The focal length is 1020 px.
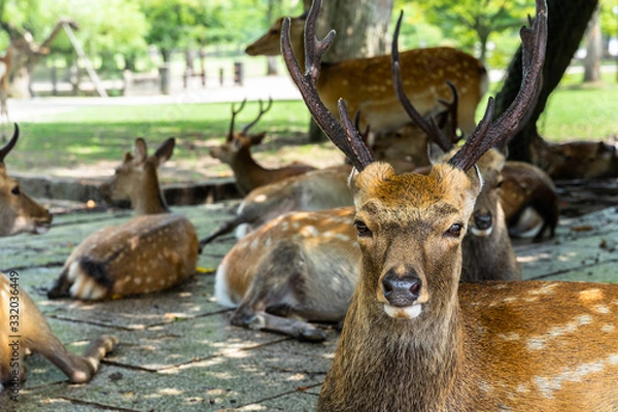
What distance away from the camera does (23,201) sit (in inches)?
278

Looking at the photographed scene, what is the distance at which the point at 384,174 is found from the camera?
330 cm

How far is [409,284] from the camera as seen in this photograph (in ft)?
9.54

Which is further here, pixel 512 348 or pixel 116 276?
pixel 116 276

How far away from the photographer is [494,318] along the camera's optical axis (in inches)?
141

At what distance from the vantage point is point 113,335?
5504 millimetres

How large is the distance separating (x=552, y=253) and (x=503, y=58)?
48.5 feet

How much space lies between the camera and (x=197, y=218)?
966cm

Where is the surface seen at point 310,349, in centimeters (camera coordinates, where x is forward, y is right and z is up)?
(528, 1, -74)

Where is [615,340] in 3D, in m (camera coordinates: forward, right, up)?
(3.40, 1.02, -0.45)

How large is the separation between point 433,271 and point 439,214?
0.17 m

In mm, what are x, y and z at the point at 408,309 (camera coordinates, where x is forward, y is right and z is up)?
(2961, 288, -300)

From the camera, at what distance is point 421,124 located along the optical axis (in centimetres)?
556

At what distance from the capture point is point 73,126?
18.6 m

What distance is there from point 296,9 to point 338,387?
128 ft

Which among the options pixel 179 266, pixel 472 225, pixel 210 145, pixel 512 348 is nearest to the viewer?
pixel 512 348

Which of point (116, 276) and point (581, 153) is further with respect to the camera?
point (581, 153)

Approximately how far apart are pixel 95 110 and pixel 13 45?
28.5 feet

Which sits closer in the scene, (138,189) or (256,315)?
(256,315)

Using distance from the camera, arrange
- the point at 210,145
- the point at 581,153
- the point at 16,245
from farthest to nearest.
the point at 210,145 > the point at 581,153 > the point at 16,245

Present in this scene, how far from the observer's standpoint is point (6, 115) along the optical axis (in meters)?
17.6

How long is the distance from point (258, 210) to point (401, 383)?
498cm

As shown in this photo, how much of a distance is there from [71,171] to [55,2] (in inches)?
876
